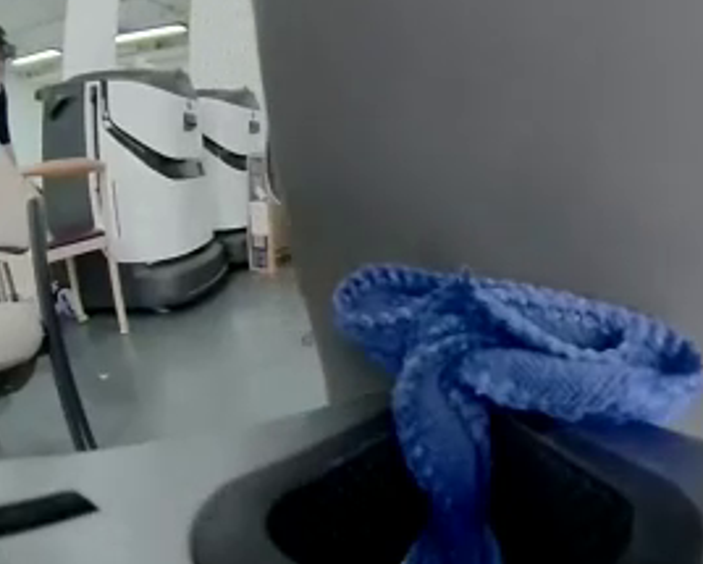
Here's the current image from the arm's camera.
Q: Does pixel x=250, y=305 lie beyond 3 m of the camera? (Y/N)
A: N
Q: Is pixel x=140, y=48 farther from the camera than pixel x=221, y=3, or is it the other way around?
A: Pixel x=140, y=48
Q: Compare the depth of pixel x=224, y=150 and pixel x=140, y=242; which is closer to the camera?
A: Pixel x=140, y=242
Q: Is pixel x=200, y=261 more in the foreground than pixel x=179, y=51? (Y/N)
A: Y
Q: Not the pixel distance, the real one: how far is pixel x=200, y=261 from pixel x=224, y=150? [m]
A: Around 0.67 m
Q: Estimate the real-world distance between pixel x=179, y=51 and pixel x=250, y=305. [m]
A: Around 4.84 m
